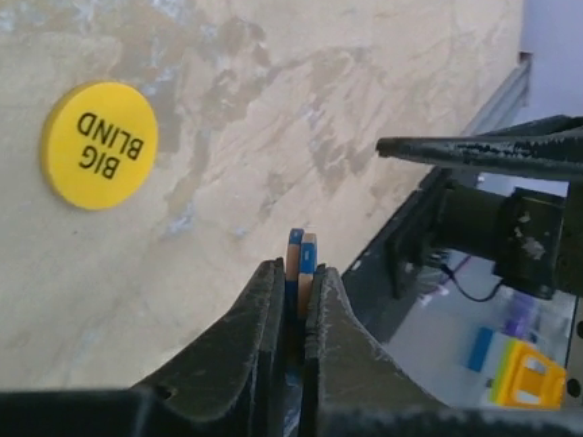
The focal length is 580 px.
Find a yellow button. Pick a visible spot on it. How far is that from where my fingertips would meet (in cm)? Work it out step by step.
Where the fingertips would meet: at (300, 274), depth ≈ 14.8 cm
Yellow button: at (101, 132), depth ≈ 21.9 cm
Forward = object depth - fingertip depth = 21.9 - 14.8 = 7.1 cm
Right of the fingertips ≈ -7.9 cm
Down from the fingertips ≈ -4.2 cm
Distance = √(forward² + right² + down²) = √(7.1² + (-7.9)² + (-4.2)²) = 11.4 cm
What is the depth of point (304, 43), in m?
0.325
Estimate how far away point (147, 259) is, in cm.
26.3
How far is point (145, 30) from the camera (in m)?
0.230
